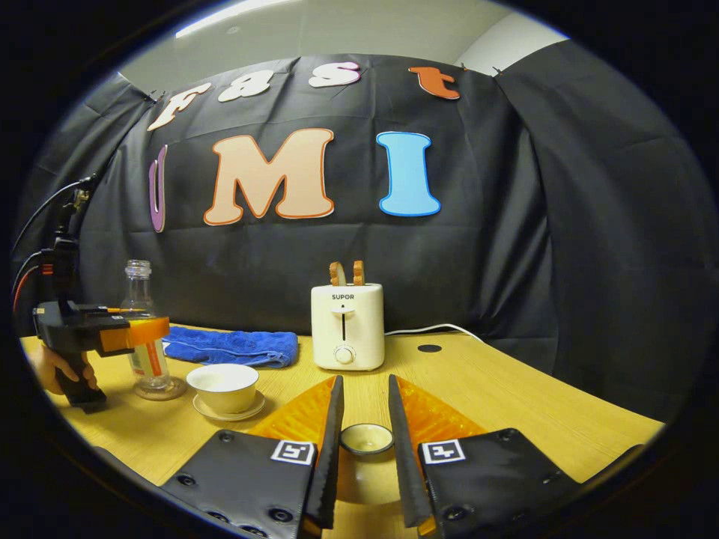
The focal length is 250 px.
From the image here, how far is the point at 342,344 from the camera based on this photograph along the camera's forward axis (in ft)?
1.232

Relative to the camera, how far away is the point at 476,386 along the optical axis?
28.2 centimetres

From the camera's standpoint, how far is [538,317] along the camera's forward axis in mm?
535

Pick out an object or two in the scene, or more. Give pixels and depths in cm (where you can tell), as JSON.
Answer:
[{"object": "light wooden table", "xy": [488, 396], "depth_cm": 24.7}, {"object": "teacup", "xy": [223, 385]}, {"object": "lid", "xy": [365, 439], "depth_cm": 8.8}, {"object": "white toaster", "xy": [347, 326], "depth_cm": 37.7}, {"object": "blue towel", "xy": [234, 348], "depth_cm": 41.0}]

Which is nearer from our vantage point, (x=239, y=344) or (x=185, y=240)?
(x=239, y=344)

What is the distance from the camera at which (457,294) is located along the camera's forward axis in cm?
59.7

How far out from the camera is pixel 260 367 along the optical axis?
1.249ft

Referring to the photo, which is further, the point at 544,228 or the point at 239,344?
the point at 544,228

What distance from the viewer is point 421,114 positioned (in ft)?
1.989

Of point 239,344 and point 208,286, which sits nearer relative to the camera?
point 239,344

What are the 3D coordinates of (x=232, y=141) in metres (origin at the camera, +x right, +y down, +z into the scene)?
(-0.383, -0.437, 0.543)

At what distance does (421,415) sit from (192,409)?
303 mm

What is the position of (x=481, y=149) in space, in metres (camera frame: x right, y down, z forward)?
(0.376, -0.431, 0.585)

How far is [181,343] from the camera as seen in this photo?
39.5 cm

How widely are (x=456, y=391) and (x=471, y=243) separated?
44.2 centimetres

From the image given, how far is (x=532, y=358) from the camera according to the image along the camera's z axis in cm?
52.7

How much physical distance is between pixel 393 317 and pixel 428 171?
18.62 inches

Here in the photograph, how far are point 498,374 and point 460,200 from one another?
19.74 inches
